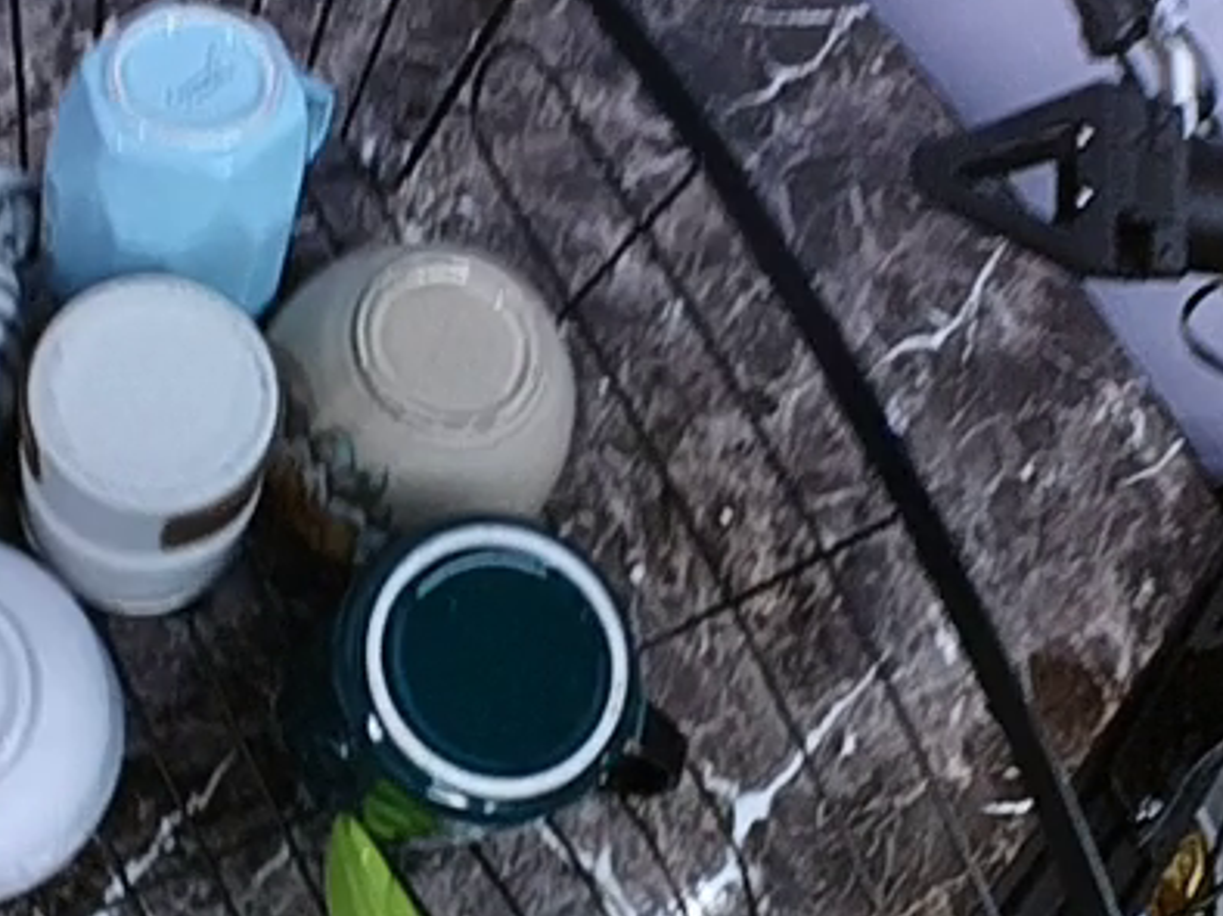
Considering the gripper fingers open to 28 mm, is the small white-brown cup narrow enough to fit between them?
A. Yes
B. No
B
The light-blue mug @ x=181, y=147 won't move. To reach it, does the beige bowl @ x=426, y=386 go up or down in the image?
A. up
B. down
A
Picture-wise, is the dark-teal mug @ x=495, y=681 up or down from the beige bowl @ x=426, y=386?
A. down
B. up
A
To put the beige bowl @ x=426, y=386 where the small white-brown cup is, should it go right or left in the photo?
A. left
B. right
A
Compared to the small white-brown cup, is the dark-teal mug @ x=495, y=681 down or up on screen?
A. down
B. up
A
